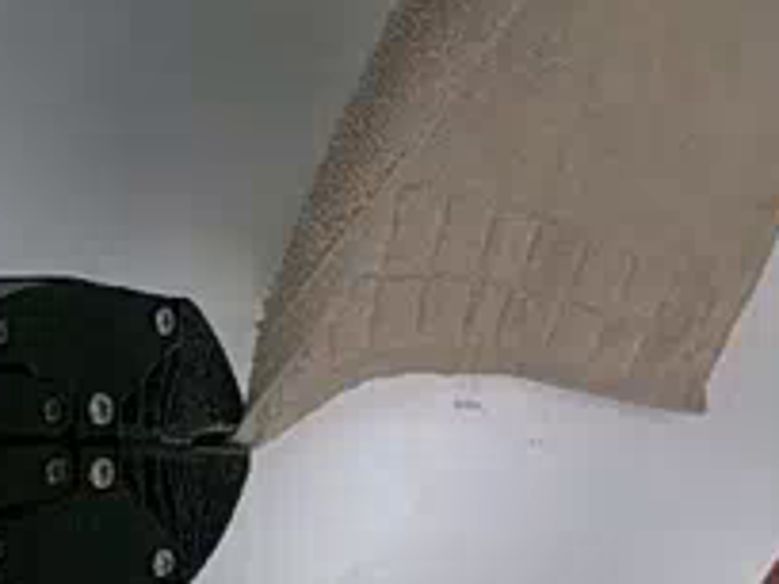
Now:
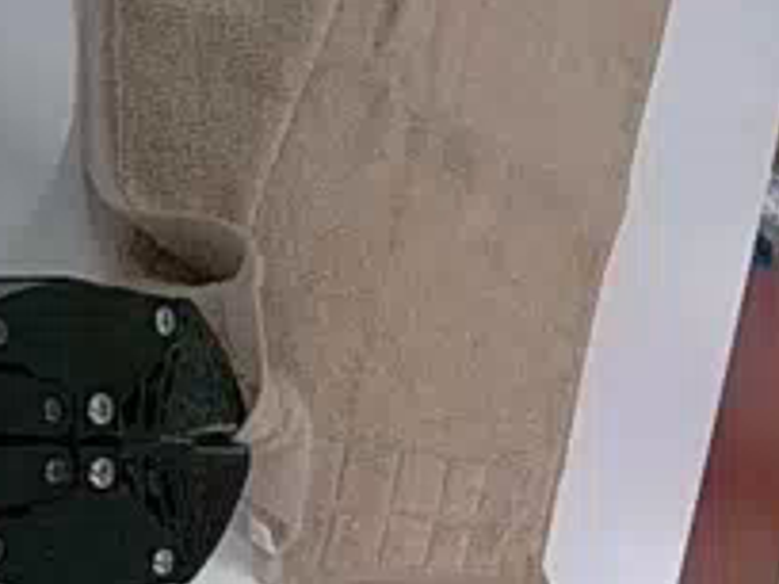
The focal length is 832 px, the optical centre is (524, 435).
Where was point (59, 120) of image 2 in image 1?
out of view
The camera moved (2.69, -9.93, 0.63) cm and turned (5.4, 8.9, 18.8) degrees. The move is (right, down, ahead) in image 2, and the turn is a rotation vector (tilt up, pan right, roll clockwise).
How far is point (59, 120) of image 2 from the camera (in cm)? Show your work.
In image 1: out of view, so can't triangulate
Estimated depth ≈ 25.9 cm
